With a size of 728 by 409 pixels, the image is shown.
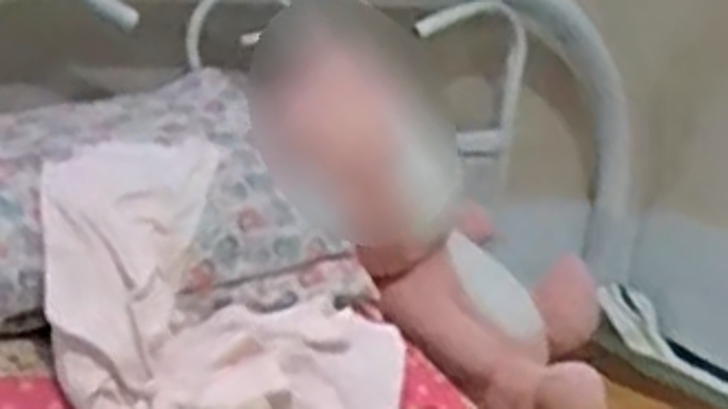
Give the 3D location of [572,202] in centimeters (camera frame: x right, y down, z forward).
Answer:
(30.8, -0.3, 194.3)

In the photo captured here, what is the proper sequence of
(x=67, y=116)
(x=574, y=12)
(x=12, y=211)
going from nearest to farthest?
1. (x=12, y=211)
2. (x=67, y=116)
3. (x=574, y=12)

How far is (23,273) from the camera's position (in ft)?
3.720

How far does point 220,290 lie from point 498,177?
0.633m

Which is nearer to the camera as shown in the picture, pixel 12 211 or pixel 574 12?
pixel 12 211

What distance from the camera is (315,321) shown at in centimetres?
130.8

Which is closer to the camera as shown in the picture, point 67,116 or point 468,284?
point 67,116

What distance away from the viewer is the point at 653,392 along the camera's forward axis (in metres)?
1.858

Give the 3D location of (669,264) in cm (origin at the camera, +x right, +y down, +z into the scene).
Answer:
(46.1, 9.0, 198.0)

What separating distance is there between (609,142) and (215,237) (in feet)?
2.856

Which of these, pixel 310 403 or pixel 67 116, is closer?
pixel 310 403

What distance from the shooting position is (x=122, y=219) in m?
1.196

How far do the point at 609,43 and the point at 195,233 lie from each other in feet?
2.850

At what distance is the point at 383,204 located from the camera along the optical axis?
58.70 inches

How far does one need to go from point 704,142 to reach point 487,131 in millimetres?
344

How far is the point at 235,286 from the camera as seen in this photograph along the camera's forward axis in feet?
4.243

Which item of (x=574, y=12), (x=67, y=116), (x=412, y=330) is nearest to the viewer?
(x=67, y=116)

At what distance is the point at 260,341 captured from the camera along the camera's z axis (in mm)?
1208

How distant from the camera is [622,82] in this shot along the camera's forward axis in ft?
6.235

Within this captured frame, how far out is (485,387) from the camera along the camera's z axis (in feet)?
5.102

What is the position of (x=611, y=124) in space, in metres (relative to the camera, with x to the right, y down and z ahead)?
(0.362, -0.116, 1.921)

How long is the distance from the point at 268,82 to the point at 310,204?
0.150 m

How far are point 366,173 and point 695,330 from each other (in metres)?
0.712
